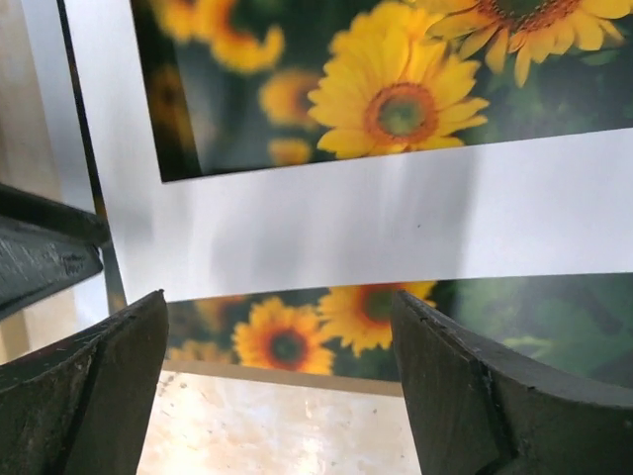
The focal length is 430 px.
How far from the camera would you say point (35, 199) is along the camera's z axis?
6.09 inches

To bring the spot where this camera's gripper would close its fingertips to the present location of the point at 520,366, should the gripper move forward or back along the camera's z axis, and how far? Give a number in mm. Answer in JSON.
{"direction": "back", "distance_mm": 61}

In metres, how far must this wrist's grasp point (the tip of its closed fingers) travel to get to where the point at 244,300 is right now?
0.049

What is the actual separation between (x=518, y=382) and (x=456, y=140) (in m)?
0.101

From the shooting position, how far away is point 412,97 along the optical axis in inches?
6.09

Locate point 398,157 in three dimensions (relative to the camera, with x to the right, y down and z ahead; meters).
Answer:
(0.030, -0.030, 0.162)

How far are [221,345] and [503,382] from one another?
151mm

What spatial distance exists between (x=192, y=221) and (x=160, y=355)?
0.222 feet

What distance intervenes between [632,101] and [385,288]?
103 mm

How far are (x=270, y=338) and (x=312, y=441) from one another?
0.060 m

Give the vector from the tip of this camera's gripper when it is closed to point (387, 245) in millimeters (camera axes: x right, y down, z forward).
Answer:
(41, -18, 24)

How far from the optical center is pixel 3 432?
59 mm

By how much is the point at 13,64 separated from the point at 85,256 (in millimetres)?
113

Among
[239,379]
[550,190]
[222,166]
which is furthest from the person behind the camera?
[239,379]

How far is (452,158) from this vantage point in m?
0.158

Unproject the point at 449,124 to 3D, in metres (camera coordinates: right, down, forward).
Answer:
(0.047, -0.040, 0.155)

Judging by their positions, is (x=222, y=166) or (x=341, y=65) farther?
(x=222, y=166)

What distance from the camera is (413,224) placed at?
0.550 ft

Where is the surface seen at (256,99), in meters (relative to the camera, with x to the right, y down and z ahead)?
(-0.024, -0.054, 0.166)

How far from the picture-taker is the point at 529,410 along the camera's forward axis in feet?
0.220

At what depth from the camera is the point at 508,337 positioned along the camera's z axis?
172mm

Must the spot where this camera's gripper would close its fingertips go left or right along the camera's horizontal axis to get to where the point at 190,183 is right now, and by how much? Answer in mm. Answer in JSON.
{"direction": "left", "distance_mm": 41}

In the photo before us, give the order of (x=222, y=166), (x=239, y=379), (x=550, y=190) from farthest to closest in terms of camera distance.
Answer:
1. (x=239, y=379)
2. (x=222, y=166)
3. (x=550, y=190)

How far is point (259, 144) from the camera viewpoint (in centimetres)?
17.1

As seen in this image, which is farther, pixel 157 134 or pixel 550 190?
pixel 157 134

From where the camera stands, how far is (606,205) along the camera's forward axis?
0.152 metres

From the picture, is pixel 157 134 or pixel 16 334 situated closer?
pixel 157 134
